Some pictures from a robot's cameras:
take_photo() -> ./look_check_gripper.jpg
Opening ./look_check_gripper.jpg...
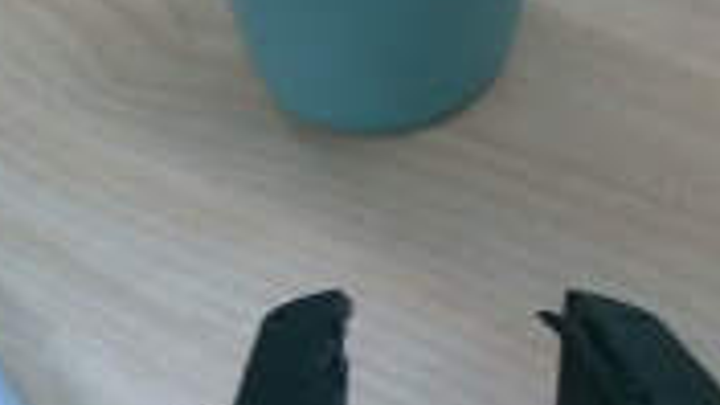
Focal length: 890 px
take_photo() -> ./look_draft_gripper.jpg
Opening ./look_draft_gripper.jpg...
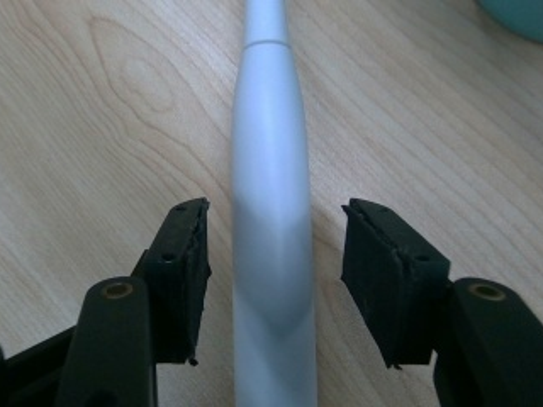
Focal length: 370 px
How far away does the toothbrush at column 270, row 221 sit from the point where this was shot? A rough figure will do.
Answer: The estimated depth of the toothbrush at column 270, row 221 from the camera is 0.11 meters.
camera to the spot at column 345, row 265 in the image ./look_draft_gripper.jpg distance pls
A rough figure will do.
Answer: From where the picture was taken, the spot at column 345, row 265 in the image ./look_draft_gripper.jpg is about 0.10 meters away.
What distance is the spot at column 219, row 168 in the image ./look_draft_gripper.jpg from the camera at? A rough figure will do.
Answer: The spot at column 219, row 168 in the image ./look_draft_gripper.jpg has a depth from the camera of 0.13 meters.
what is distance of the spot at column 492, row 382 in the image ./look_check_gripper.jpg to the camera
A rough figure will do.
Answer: The spot at column 492, row 382 in the image ./look_check_gripper.jpg sits 0.18 meters from the camera.
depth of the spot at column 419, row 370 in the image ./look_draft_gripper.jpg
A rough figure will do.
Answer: Measured from the camera, the spot at column 419, row 370 in the image ./look_draft_gripper.jpg is 0.13 meters away.
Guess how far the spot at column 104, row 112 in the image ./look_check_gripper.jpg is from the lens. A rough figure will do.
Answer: From the lens, the spot at column 104, row 112 in the image ./look_check_gripper.jpg is about 0.23 meters away.
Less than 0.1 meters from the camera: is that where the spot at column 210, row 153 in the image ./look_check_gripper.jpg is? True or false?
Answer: false
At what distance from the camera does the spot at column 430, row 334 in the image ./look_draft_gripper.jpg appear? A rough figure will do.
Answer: In camera coordinates, the spot at column 430, row 334 in the image ./look_draft_gripper.jpg has a depth of 0.07 meters.
